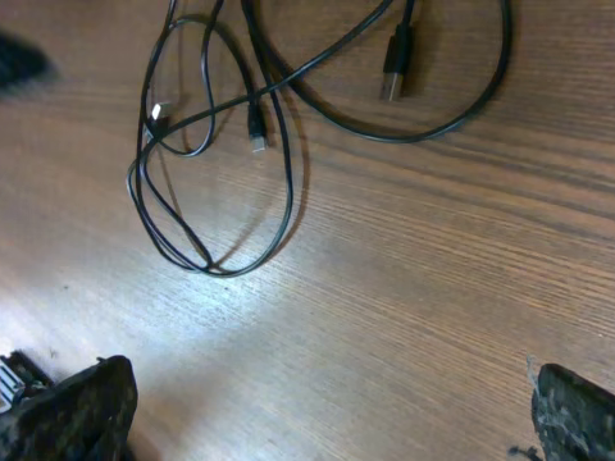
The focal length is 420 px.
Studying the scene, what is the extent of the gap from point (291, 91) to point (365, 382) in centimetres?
17.3

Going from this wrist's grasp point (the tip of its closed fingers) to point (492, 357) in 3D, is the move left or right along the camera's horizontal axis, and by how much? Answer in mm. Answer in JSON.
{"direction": "right", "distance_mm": 80}

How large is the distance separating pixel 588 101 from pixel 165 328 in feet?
1.08

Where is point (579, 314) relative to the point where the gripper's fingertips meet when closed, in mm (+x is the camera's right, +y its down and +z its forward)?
(106, 0, 68)

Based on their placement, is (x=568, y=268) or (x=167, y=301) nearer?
(x=568, y=268)

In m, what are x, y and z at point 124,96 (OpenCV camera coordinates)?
(-0.148, -0.110, 0.350)

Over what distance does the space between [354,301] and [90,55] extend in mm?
323

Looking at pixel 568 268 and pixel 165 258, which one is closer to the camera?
pixel 568 268

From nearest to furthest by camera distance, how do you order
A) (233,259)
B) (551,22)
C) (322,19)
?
(551,22)
(322,19)
(233,259)

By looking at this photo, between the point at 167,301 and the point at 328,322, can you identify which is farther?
the point at 167,301

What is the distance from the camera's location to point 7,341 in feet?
1.94

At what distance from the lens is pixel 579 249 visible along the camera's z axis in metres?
0.16

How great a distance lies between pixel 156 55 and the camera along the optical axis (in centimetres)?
31.6

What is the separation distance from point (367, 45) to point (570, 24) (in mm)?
92

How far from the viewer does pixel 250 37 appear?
0.839 ft

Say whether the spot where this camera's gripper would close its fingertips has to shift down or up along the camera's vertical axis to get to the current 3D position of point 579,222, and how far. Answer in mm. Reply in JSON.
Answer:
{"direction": "up", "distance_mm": 38}

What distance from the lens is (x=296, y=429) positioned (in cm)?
27.3

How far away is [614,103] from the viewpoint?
0.15m

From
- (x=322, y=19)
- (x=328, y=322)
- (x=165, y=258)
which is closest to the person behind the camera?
(x=322, y=19)

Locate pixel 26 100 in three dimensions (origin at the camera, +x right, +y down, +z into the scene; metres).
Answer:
(-0.301, -0.140, 0.467)

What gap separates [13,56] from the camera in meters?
0.20

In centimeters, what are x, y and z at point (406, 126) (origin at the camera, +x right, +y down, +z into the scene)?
(4.9, -5.1, 20.1)

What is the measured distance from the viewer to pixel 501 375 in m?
0.19

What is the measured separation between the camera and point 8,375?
0.54 metres

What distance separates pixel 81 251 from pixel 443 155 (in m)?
0.38

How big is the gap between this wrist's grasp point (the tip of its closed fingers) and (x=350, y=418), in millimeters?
168

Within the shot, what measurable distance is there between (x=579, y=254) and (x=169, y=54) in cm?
29.2
